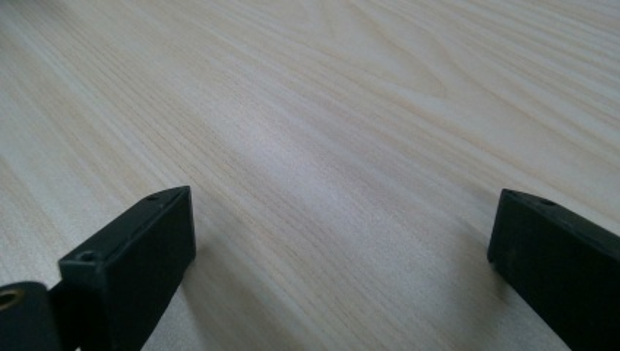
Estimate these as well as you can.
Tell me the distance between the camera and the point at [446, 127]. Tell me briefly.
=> About 121mm.
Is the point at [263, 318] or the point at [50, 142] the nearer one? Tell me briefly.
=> The point at [263, 318], I think.
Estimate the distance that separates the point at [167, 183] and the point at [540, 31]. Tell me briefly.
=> Roughly 174mm.
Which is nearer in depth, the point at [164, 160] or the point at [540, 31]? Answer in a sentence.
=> The point at [164, 160] is the nearer one.
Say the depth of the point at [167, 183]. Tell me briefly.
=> Roughly 110mm.
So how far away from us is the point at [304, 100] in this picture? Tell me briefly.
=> Maybe 127mm.
